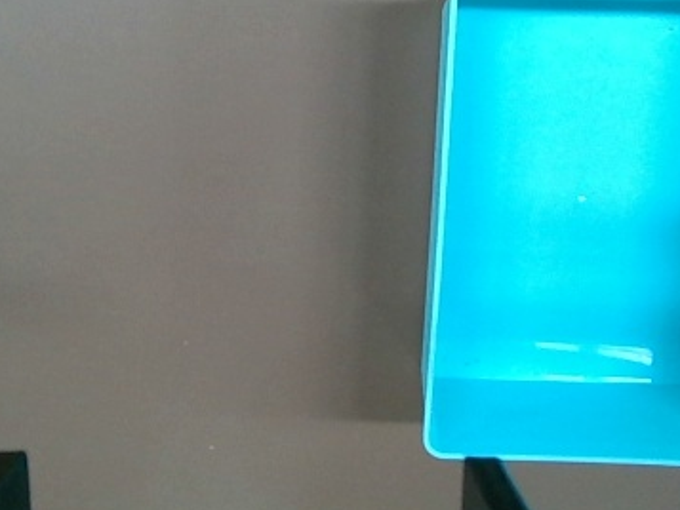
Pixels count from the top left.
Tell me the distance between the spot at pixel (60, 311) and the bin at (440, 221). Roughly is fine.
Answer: roughly 324 millimeters
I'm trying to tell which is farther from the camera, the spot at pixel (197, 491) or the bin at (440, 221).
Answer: the spot at pixel (197, 491)
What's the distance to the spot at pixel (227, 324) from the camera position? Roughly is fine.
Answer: roughly 596 millimeters
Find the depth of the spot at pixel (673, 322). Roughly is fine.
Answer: roughly 592 millimeters
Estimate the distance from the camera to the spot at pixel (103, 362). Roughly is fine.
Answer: roughly 606 millimeters
